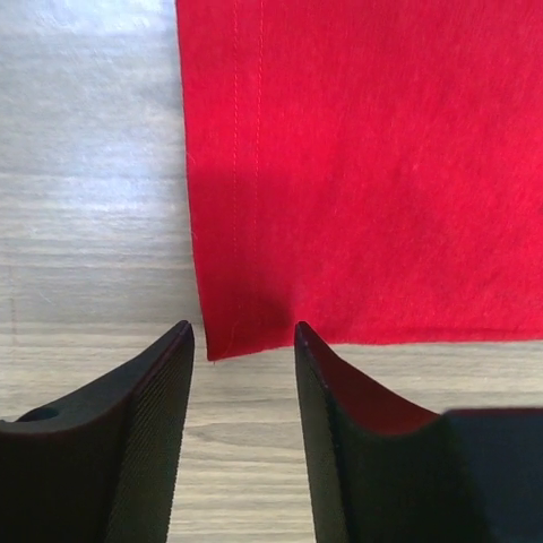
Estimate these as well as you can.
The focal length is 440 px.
### Tell me the along-axis distance from the gripper's tips to the red cloth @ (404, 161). Reply in plain English.
32 mm.

### For alignment with the red cloth, would you move the gripper left or right? Reply in plain English.
Should be right.

